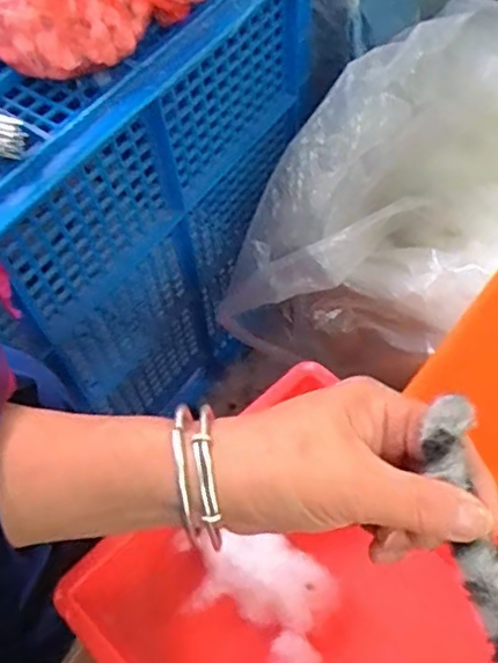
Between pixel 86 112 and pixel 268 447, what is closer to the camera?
pixel 268 447

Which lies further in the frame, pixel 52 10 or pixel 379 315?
pixel 379 315

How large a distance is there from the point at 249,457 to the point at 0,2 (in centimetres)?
37.8

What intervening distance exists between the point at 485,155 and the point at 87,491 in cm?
63.4

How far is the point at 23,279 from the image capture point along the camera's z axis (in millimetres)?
521

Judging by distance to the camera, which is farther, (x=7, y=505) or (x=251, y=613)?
(x=251, y=613)

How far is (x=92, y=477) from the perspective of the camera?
12.10 inches

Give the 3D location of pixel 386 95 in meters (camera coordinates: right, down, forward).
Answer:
(0.123, -0.212, 0.601)

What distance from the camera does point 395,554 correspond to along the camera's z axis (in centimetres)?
30.6

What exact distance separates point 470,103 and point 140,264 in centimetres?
37.2

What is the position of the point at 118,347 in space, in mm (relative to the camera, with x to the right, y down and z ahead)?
(-134, 16, 699)

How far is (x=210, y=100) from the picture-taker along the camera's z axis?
601 mm

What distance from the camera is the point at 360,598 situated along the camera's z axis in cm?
52.9

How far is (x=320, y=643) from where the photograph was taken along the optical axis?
491mm

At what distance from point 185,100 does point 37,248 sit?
17.9 centimetres

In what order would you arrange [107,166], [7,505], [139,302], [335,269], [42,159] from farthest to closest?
1. [139,302]
2. [335,269]
3. [107,166]
4. [42,159]
5. [7,505]

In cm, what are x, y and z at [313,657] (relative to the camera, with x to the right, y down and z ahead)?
(4.4, 22.4, 47.1)

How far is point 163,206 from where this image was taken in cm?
62.9

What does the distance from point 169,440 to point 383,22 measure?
61.4 cm

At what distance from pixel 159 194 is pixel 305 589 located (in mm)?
354

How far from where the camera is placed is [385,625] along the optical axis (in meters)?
0.53

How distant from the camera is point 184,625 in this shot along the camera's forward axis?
1.600 feet

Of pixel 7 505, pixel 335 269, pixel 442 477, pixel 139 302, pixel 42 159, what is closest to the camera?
pixel 442 477
